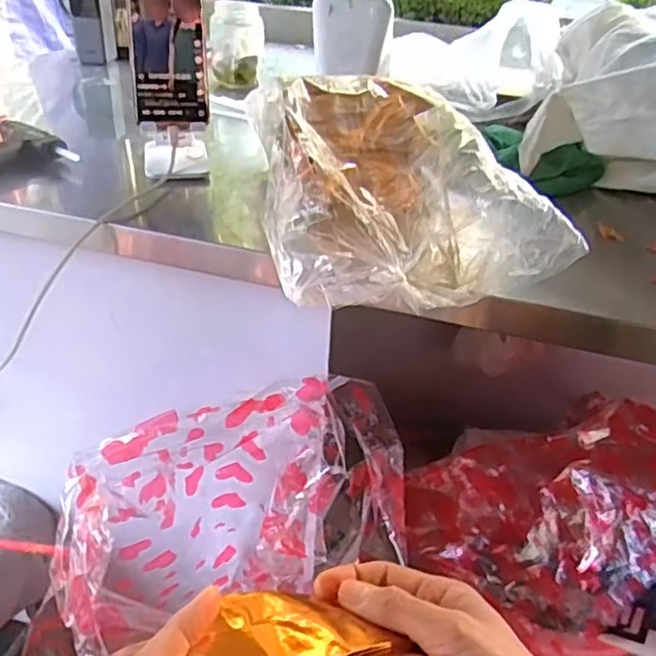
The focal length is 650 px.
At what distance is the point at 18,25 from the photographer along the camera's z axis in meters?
1.64

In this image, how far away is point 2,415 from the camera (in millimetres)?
761

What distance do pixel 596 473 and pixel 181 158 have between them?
687 mm

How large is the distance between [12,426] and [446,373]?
886 millimetres

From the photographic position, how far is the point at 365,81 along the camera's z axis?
0.62m

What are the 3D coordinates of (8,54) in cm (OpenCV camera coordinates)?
(-80.0, -68.7, 161.8)

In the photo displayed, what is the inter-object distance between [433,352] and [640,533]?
0.61m

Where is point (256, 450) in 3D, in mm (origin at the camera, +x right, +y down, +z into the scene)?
(-71, 120, 633)

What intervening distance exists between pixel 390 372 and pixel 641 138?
2.948 ft

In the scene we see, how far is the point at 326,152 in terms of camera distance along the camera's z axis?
19.99 inches

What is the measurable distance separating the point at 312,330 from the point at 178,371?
16.2 cm

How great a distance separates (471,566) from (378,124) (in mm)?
635

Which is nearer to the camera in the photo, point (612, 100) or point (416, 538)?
point (612, 100)

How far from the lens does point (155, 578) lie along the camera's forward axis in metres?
0.67

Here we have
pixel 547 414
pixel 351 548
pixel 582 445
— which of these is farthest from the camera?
pixel 547 414

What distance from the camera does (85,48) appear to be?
1.01 m

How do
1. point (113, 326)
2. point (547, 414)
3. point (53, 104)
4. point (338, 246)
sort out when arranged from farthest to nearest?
point (53, 104) > point (547, 414) > point (113, 326) > point (338, 246)

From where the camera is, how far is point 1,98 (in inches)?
63.60

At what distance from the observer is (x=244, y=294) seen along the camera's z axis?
574 mm

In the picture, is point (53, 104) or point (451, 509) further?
point (53, 104)

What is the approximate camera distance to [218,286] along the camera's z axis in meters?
0.58

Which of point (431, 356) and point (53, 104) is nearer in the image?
point (431, 356)

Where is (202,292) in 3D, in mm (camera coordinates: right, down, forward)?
(-114, -32, 586)
